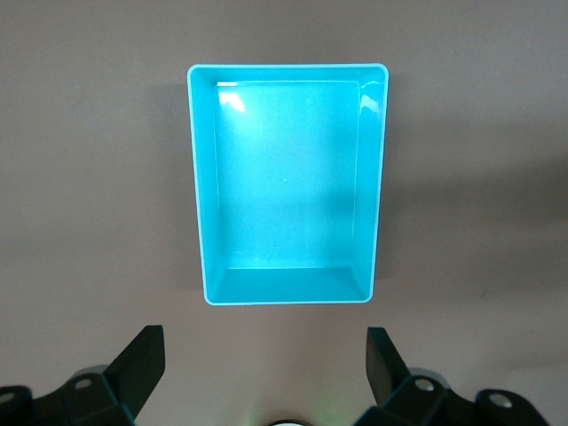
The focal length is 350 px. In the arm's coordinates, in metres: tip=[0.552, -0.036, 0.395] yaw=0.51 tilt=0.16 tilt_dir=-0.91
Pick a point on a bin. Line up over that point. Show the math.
Bin: at (201, 177)
Spot straight below the gripper: (273, 193)
Gap right in the image ≈ -0.094 m
Gap up in the image ≈ 0.040 m
Image right, in the arm's axes = (cos(yaw), sin(yaw)) = (cos(0.51), sin(0.51)) = (0.873, 0.488)
Image up, in the arm's axes = (-sin(yaw), cos(yaw)) = (-0.488, 0.873)
Move = gap right · image right + gap up · image up = -0.094 · (0.873, 0.488) + 0.040 · (-0.488, 0.873) = (-0.102, -0.011) m
Target = tip + move = (0.552, -0.036) + (-0.102, -0.011) = (0.450, -0.047) m
Length of the move = √((-0.102)² + (-0.011)²) = 0.103 m
Already lined up (within 0.02 m)? 0.103 ≥ 0.02, so no
